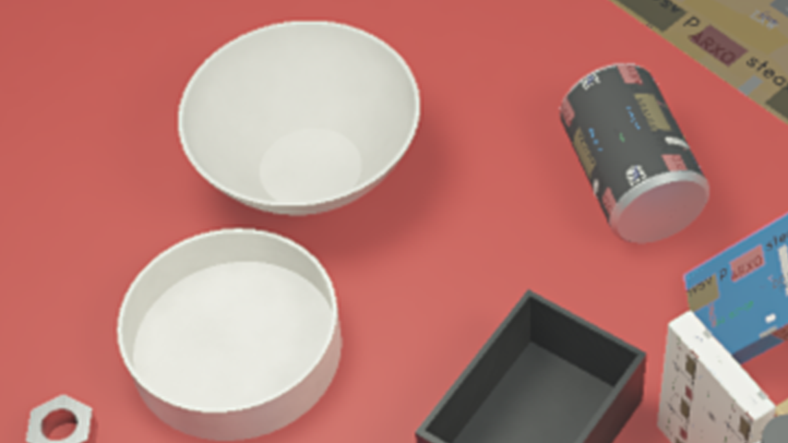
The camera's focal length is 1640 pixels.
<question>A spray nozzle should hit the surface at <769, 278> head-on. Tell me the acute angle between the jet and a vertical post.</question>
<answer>45 degrees</answer>
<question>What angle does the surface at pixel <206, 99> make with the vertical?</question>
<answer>27 degrees</answer>
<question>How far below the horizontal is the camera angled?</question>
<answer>53 degrees</answer>
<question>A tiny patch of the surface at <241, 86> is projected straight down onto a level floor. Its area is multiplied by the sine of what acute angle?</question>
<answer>33 degrees</answer>
